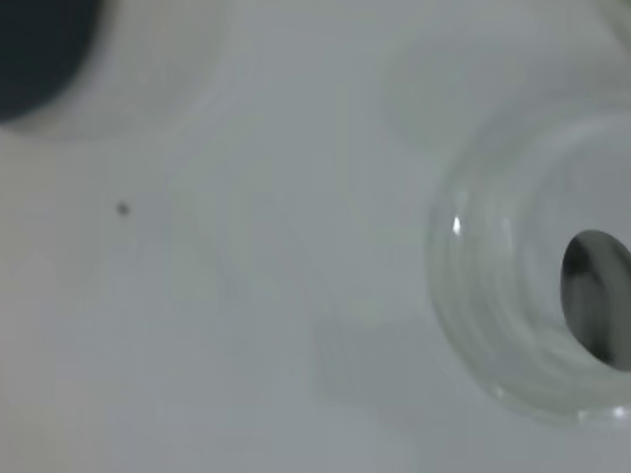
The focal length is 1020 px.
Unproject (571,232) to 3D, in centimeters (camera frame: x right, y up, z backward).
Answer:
(6.5, 0.1, -25.6)

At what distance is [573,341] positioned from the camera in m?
0.25

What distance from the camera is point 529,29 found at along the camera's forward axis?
269 mm

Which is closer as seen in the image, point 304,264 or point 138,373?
point 304,264

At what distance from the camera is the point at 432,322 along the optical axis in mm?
277

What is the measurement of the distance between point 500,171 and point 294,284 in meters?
0.07

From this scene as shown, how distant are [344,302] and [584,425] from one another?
0.08 metres

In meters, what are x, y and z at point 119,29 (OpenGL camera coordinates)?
(-0.066, 0.070, -0.355)

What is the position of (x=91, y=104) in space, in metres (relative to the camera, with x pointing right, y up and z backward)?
(-0.077, 0.045, -0.360)

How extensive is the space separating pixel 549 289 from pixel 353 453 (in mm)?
75

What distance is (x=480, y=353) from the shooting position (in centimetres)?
26.8

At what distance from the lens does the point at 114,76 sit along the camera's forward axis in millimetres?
355

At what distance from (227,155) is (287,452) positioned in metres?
0.09

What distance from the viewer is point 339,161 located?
0.30m

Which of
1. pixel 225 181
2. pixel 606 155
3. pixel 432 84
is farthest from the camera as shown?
pixel 225 181

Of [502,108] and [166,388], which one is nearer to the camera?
[502,108]

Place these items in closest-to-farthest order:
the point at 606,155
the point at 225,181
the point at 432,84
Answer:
the point at 606,155 → the point at 432,84 → the point at 225,181

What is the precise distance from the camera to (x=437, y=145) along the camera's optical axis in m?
0.28

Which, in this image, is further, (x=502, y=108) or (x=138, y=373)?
(x=138, y=373)

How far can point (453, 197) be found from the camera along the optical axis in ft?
0.91

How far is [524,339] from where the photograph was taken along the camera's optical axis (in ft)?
0.86

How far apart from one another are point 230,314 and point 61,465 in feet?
0.30
